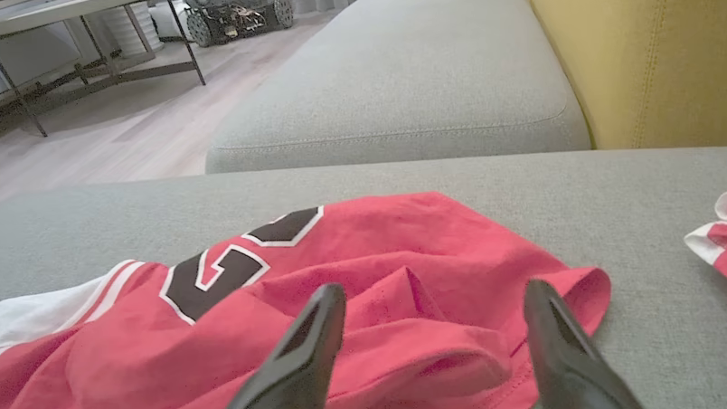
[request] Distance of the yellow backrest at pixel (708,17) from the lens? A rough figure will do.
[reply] 41 centimeters
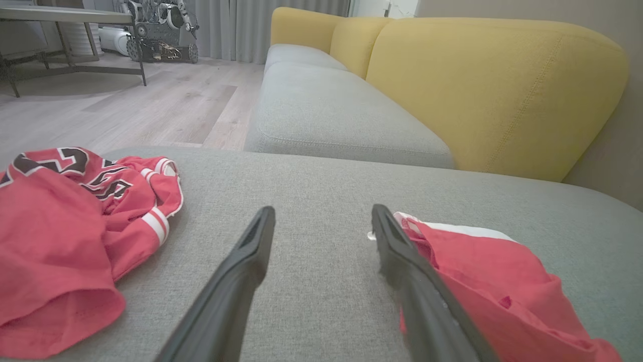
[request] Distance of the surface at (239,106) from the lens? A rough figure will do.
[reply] 175 centimeters
